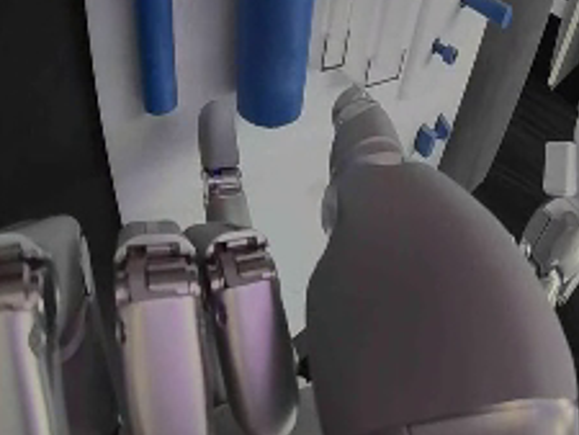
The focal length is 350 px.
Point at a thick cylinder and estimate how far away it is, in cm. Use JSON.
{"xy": [274, 34], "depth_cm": 13.0}
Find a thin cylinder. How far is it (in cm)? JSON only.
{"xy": [155, 32], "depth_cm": 11.4}
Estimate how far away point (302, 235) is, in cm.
26.1
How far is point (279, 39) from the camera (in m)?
0.132
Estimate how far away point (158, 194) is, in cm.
16.6
